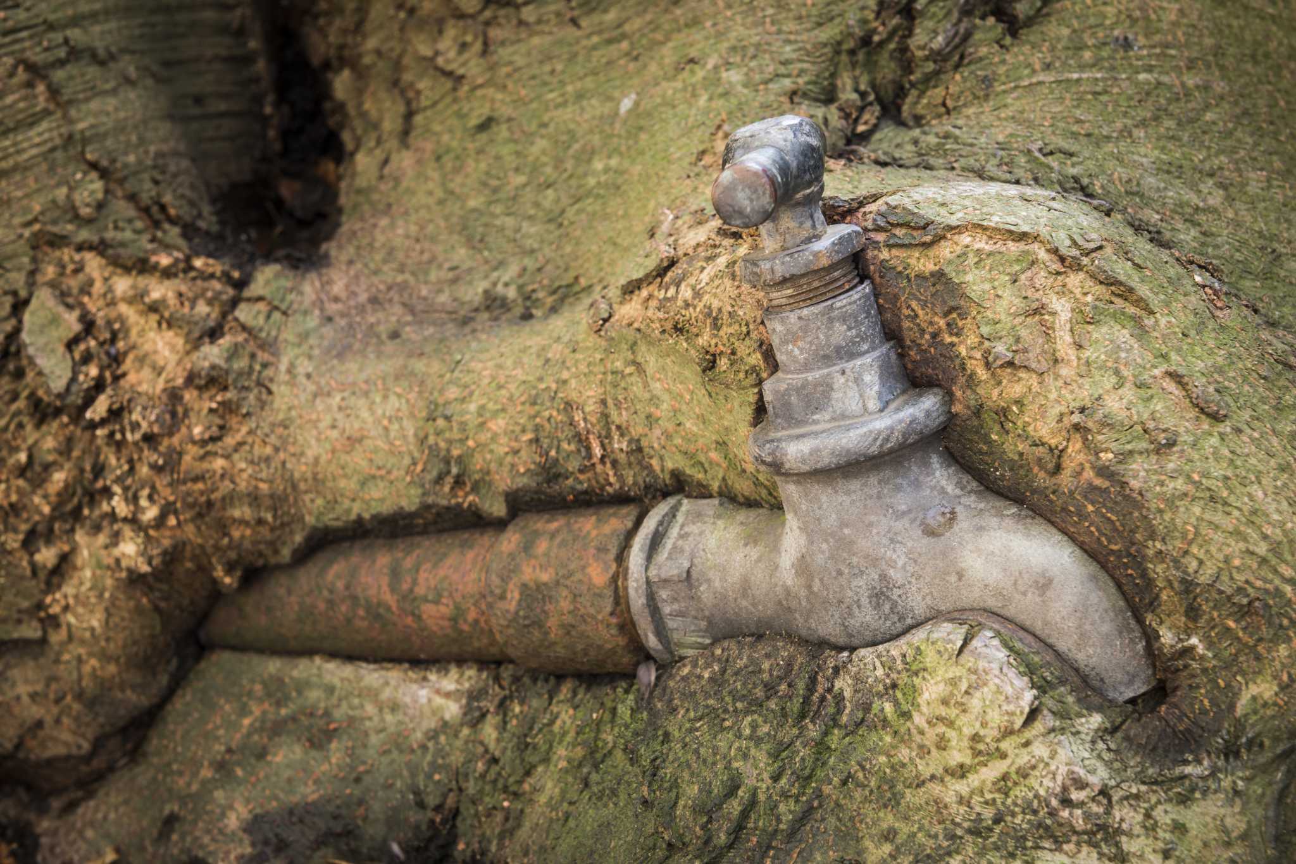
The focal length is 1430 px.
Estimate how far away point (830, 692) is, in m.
0.258
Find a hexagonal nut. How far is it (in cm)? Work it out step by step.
Pixel: (669, 578)
Opposite edges: (664, 662), (676, 495)
Span in pixels = √((676 − 664)² + (662 − 495)²) = 167 px
True span ≈ 3.5 cm
Depth = focal length × true span ÷ span in pixels = 1430 × 3.5 ÷ 167 = 30.0 cm
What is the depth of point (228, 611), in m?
0.400
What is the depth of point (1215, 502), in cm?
23.1
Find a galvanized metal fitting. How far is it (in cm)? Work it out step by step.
Pixel: (854, 474)
Opposite edges: (714, 190), (1114, 697)
Span in pixels = √((1114 − 714)² + (697 − 190)²) = 646 px
True span ≈ 11.4 cm
Depth = focal length × true span ÷ span in pixels = 1430 × 11.4 ÷ 646 = 25.2 cm
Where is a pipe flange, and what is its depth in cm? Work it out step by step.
Pixel: (852, 434)
Opposite edges: (753, 460), (948, 411)
Span in pixels = √((948 − 753)² + (460 − 411)²) = 201 px
True span ≈ 3.5 cm
Depth = focal length × true span ÷ span in pixels = 1430 × 3.5 ÷ 201 = 24.9 cm
